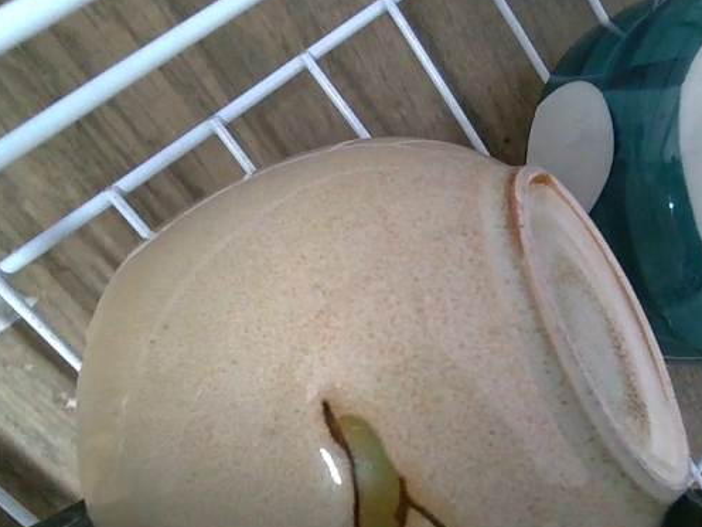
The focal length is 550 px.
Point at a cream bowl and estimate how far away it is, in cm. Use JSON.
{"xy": [358, 350], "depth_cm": 6.6}
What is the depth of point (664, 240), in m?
0.126
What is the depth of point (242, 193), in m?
0.080
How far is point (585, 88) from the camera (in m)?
0.141
